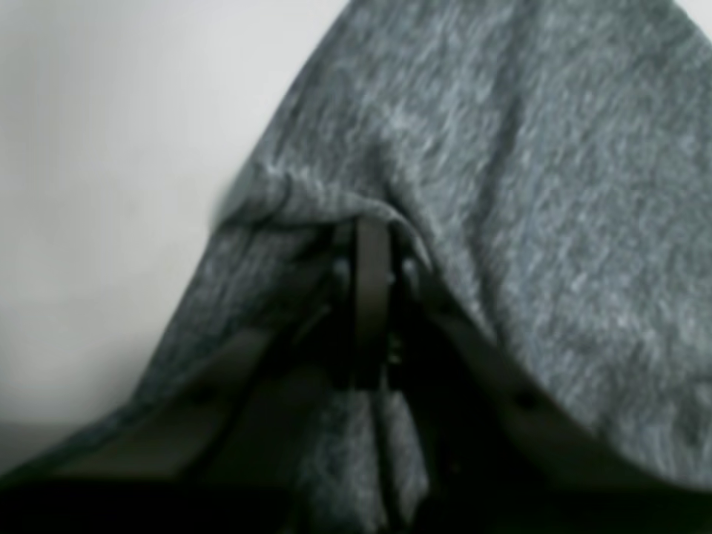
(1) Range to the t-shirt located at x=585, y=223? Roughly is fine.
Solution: 13 cm.
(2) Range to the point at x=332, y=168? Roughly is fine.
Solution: 11 cm.
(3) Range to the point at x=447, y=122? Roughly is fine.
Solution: 12 cm.
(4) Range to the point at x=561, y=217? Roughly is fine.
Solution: 13 cm.
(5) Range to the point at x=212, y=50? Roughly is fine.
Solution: 11 cm.
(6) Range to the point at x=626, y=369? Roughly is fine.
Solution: 13 cm.
